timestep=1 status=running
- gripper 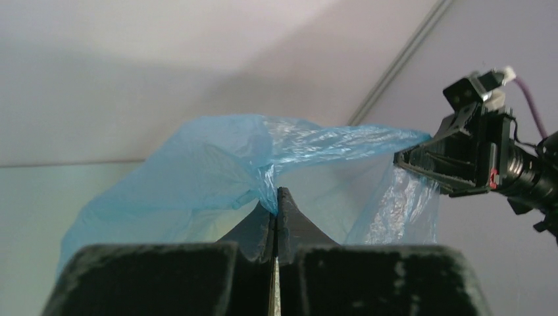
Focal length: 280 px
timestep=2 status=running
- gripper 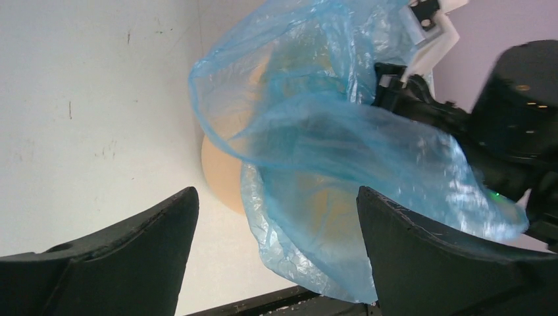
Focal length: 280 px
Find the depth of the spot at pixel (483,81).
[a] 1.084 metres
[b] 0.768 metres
b
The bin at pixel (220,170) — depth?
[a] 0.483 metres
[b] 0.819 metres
a
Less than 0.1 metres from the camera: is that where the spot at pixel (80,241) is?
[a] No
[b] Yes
b
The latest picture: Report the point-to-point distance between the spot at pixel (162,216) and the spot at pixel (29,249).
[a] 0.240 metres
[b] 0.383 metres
b
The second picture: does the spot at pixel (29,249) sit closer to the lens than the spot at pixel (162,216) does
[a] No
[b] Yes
a
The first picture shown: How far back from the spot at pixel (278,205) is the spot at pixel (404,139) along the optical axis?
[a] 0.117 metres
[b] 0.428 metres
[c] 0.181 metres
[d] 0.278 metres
c
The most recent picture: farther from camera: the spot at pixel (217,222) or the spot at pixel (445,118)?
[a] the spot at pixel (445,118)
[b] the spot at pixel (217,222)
b
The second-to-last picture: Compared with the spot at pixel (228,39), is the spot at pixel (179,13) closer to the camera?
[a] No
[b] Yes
b
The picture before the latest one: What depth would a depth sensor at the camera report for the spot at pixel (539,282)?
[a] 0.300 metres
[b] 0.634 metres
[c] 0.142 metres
b
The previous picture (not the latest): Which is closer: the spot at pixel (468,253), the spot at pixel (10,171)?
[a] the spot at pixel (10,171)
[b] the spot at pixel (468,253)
a
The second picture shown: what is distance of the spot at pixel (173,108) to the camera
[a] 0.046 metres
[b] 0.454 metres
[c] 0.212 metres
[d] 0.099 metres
b
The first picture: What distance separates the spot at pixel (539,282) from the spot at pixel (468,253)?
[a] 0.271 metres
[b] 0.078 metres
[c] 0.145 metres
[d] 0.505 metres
c
